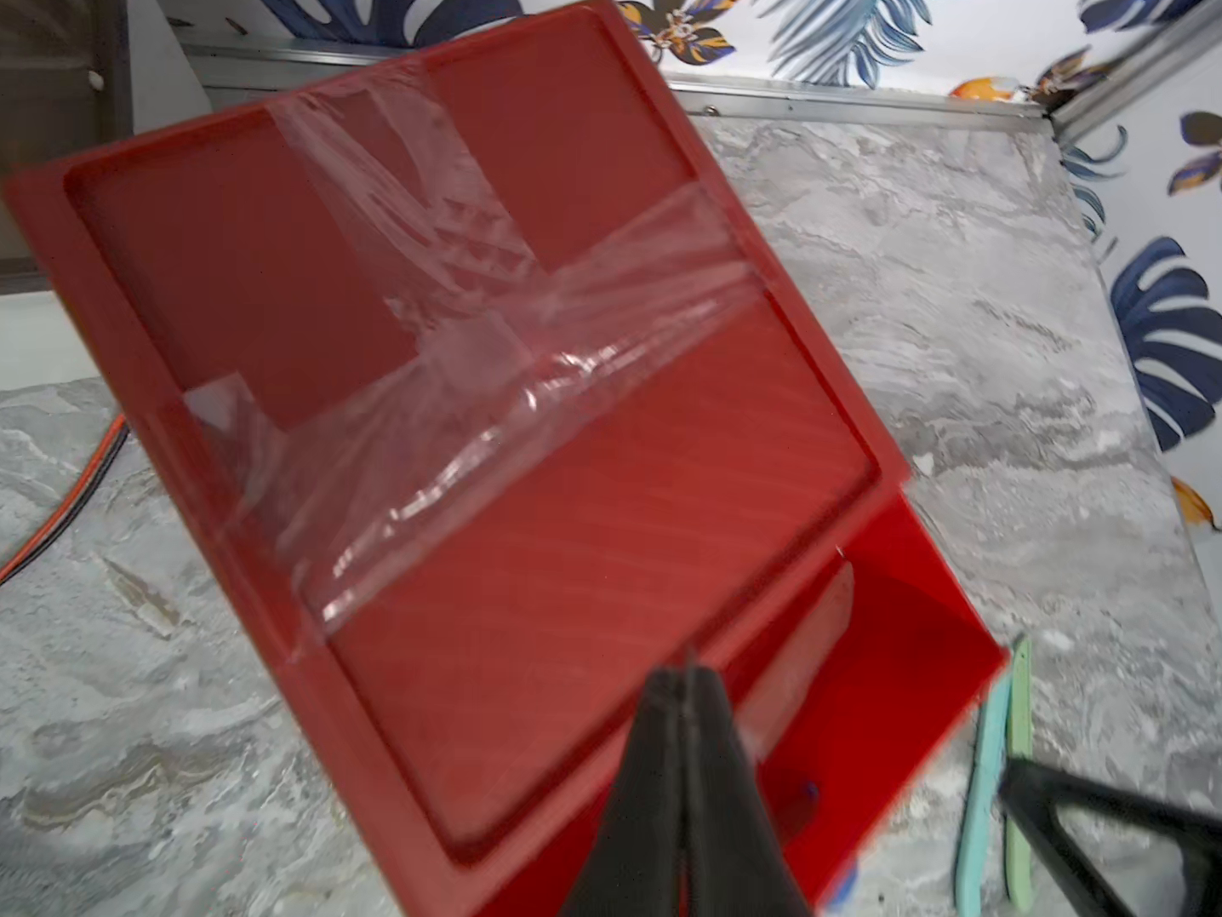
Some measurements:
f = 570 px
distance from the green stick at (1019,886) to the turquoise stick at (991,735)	93 mm.
